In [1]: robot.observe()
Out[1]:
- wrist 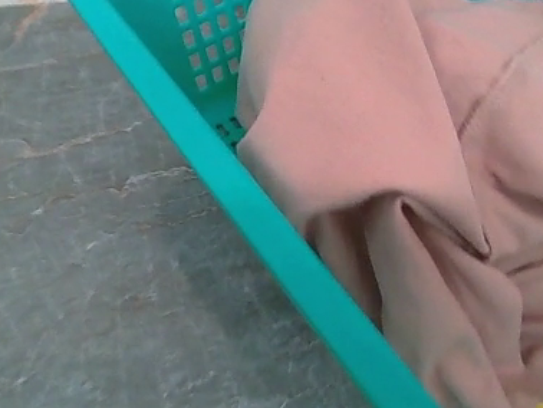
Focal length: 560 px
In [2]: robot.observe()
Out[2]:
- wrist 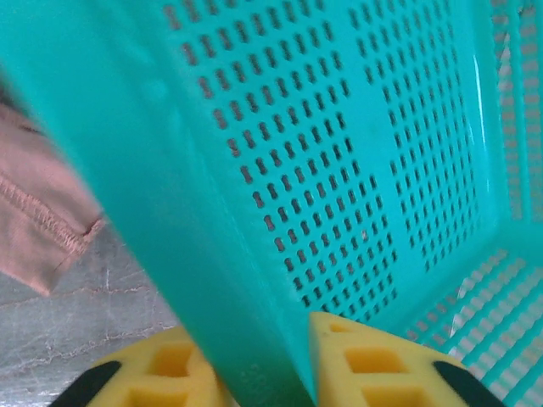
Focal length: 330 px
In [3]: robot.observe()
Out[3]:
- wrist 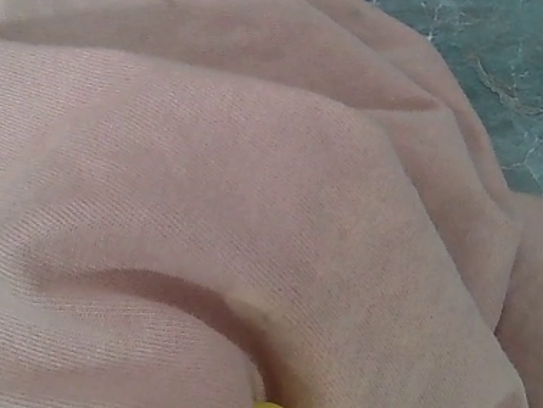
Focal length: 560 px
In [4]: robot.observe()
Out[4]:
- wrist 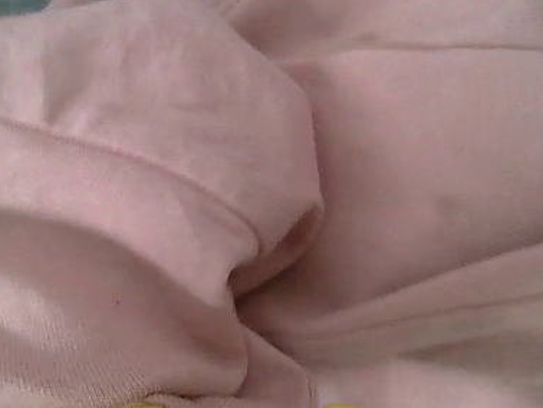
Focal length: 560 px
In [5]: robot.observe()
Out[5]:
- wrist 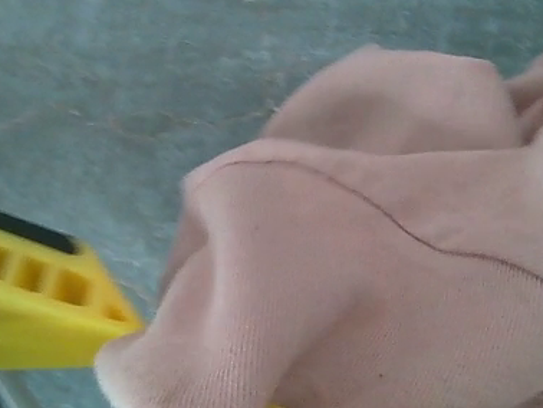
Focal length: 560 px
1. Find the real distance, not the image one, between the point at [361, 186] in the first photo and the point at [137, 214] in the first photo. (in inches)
~6.1 inches
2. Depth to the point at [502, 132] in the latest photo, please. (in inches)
~6.7 inches
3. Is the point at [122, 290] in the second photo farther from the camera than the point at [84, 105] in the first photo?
No
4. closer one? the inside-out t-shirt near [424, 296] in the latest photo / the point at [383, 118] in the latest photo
The inside-out t-shirt near [424, 296] in the latest photo
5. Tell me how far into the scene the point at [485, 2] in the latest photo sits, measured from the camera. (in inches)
~9.5 inches
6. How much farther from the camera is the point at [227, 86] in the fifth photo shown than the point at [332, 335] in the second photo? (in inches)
9.4 inches
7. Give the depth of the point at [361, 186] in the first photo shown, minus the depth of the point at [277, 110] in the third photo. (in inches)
2.5 inches
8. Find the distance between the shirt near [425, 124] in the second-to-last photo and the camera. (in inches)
~5.3 inches
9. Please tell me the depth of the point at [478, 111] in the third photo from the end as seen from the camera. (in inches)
~7.6 inches
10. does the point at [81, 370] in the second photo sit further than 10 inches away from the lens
No
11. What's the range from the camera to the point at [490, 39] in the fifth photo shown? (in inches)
~9.4 inches
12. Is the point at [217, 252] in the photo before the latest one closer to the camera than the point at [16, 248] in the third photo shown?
No
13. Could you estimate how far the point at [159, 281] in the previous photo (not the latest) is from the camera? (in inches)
~4.2 inches
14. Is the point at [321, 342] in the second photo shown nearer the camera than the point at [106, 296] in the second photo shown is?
Yes
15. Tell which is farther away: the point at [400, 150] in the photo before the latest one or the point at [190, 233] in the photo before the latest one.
The point at [400, 150] in the photo before the latest one
